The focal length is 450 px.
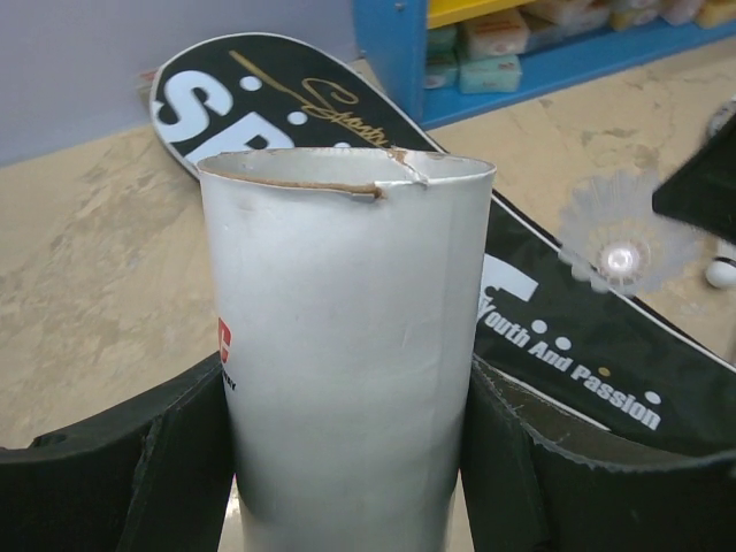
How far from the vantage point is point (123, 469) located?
0.069 m

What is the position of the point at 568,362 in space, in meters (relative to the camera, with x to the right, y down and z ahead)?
(0.162, 0.070, 0.373)

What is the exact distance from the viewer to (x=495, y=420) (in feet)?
0.303

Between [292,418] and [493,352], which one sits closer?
[292,418]

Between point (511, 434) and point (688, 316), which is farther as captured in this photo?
point (688, 316)

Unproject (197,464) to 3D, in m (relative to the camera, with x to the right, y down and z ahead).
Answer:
(-0.039, 0.040, 0.098)

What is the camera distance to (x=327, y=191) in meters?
0.072

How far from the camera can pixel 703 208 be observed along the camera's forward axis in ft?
0.665

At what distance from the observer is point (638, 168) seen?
498 millimetres

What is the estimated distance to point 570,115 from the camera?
1.780 ft

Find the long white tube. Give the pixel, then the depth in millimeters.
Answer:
(345, 265), 76 millimeters

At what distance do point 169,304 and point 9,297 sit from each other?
171 millimetres

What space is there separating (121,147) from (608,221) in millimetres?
553

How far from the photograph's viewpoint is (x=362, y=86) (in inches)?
21.04

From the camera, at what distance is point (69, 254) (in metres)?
0.474

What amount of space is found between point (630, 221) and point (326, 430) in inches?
8.19

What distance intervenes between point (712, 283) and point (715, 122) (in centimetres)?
22.8

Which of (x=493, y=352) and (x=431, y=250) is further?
(x=493, y=352)
